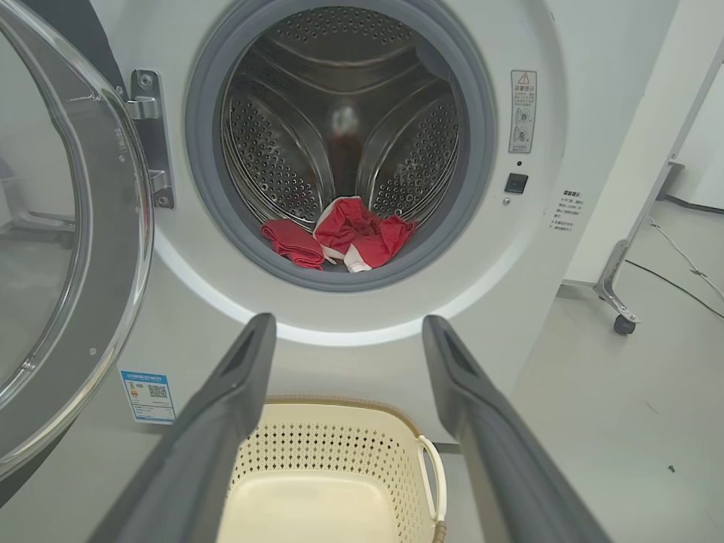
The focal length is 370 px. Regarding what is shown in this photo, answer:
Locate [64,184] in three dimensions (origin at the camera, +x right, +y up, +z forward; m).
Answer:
(-0.228, 0.067, 0.271)

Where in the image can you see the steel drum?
[340,150]

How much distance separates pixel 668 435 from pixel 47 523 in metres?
1.071

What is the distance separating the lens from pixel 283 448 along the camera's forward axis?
1.770ft

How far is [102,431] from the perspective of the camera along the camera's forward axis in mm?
576

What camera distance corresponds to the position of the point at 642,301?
49.47 inches

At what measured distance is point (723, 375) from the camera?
0.942 metres

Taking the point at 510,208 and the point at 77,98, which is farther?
the point at 510,208

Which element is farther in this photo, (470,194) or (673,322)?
(673,322)

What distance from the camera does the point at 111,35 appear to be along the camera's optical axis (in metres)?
0.327

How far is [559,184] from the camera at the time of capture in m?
0.398

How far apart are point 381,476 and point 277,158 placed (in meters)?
0.550

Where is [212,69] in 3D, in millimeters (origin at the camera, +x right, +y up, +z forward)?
(-150, 203, 359)

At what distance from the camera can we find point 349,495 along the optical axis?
1.784 ft

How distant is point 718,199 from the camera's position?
100.50 inches

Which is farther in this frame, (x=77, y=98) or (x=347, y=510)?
(x=347, y=510)

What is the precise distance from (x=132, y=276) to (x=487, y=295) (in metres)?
0.390

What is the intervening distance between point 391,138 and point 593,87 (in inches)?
14.42
